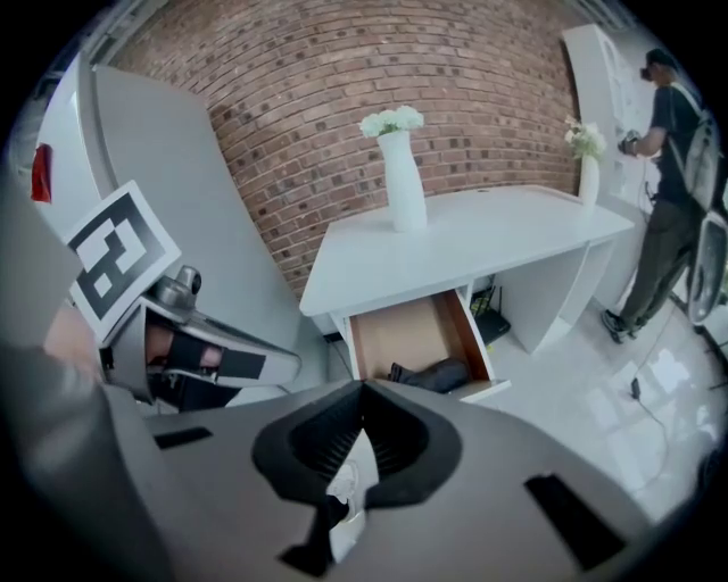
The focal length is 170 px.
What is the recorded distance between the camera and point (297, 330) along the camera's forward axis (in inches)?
31.86

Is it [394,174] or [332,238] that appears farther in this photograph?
[332,238]

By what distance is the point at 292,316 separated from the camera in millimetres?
809

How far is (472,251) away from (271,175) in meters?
0.800

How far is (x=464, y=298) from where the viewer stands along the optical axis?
1.250 ft

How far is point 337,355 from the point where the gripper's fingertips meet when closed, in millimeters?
1054

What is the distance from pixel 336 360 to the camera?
1054 mm

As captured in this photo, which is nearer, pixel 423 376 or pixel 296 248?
pixel 423 376

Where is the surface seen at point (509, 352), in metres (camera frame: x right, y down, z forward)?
(0.796, 0.323, 0.765)

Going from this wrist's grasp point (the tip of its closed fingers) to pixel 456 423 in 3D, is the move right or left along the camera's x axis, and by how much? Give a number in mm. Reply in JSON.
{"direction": "right", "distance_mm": 42}

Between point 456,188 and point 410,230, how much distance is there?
56.6cm

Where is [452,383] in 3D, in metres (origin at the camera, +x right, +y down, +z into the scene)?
(0.196, 0.202, 0.341)

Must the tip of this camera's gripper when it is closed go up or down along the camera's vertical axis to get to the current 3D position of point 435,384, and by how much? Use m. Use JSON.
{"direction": "down", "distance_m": 0.142}

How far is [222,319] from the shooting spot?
385mm

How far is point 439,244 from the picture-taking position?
13.29 inches

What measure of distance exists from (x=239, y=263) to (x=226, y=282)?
0.356 ft

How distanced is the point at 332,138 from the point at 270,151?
265 mm

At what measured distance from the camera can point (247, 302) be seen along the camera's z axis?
512mm

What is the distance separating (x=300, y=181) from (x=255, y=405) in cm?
81.2

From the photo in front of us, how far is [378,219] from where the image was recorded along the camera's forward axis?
23.08 inches

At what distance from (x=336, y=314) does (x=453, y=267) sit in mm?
247

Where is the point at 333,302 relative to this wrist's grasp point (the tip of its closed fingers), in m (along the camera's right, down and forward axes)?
(-0.045, -0.039, 0.172)

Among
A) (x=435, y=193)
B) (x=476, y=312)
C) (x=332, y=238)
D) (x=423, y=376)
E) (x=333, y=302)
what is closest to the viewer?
(x=333, y=302)

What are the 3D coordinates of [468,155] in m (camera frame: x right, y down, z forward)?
(0.487, -0.663, 0.611)

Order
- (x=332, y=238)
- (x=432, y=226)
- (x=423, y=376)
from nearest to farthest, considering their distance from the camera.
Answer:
(x=423, y=376) < (x=432, y=226) < (x=332, y=238)

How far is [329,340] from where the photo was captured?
3.842ft

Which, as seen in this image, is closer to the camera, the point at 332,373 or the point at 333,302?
the point at 333,302
